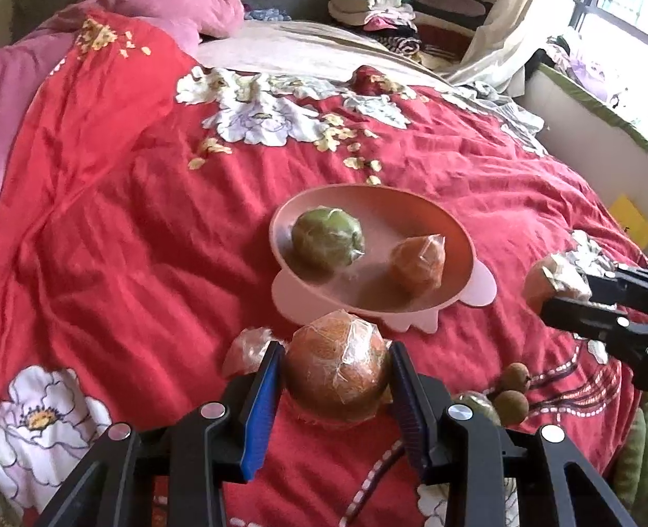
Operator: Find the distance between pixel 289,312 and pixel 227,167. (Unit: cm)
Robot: Approximately 16.0 centimeters.
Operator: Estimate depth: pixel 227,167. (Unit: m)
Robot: Approximately 0.270 meters.
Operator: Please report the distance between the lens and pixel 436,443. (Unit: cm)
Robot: Approximately 6.8 centimeters.
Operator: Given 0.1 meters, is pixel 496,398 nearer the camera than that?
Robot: No.
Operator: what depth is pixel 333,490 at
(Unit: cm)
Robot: Approximately 13.0 centimeters.
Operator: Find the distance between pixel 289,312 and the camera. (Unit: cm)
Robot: Approximately 17.9 centimeters.
